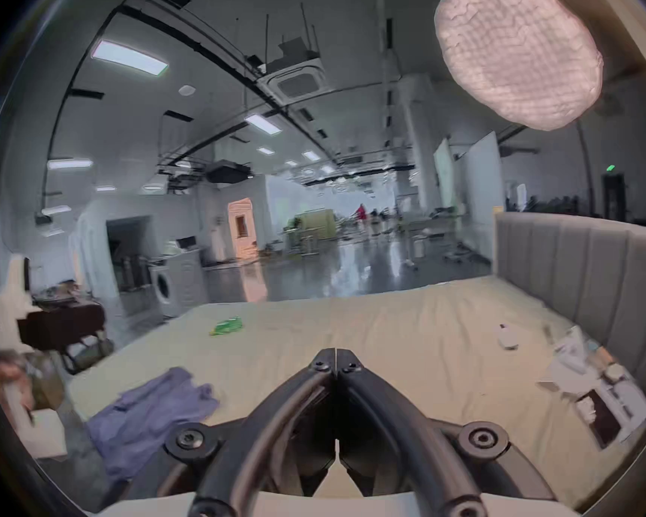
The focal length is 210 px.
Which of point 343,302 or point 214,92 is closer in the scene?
point 343,302

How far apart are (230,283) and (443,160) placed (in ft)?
16.83

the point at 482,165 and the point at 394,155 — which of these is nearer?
the point at 482,165

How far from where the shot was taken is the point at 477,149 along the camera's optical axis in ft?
7.46

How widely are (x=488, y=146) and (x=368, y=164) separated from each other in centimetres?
550.0

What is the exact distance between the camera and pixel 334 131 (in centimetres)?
705.3

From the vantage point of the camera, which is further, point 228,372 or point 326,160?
point 326,160

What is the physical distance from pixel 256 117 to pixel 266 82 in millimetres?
1444

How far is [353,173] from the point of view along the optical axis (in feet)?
23.39

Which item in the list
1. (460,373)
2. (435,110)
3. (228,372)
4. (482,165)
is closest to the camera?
(460,373)

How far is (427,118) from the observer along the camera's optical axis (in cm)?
478.0

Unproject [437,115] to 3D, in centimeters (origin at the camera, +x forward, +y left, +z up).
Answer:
(464.4, -323.9, 418.6)

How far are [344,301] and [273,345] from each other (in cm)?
47.7

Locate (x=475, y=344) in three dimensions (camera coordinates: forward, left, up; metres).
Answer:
(0.509, -0.467, -0.266)

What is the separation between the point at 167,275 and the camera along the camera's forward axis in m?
2.27

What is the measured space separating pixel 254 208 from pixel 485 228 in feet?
22.44

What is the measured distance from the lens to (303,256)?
611.4 cm

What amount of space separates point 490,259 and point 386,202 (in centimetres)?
480.7

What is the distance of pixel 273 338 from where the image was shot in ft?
2.69

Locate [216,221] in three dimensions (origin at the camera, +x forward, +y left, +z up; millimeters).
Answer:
(7477, 4091, 1421)

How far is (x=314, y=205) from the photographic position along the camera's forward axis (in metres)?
7.49

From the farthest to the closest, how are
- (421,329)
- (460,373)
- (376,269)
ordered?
1. (376,269)
2. (421,329)
3. (460,373)

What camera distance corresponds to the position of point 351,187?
711.6 cm
